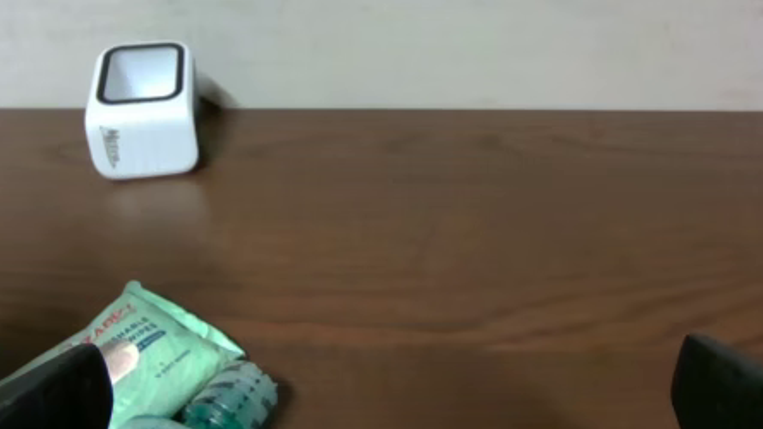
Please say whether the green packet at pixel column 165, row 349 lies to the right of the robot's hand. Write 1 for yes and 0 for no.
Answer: 0
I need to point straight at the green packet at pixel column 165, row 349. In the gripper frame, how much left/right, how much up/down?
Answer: left: 4.4in, down: 4.7in
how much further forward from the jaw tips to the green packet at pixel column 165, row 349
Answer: 5.9in
